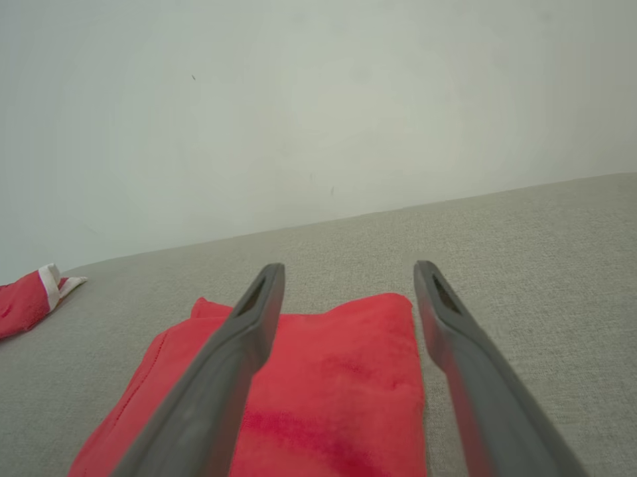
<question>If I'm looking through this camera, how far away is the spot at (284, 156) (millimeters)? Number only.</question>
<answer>623</answer>
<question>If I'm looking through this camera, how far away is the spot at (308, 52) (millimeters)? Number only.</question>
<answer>540</answer>
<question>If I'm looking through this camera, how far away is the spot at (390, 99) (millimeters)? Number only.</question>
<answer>538</answer>
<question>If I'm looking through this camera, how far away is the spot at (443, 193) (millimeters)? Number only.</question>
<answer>580</answer>
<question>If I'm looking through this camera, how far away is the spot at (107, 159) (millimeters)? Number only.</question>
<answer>713</answer>
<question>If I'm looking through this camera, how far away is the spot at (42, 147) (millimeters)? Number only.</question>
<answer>736</answer>
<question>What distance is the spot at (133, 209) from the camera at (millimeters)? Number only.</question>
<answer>752</answer>
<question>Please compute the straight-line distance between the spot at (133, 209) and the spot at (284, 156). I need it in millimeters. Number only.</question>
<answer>368</answer>
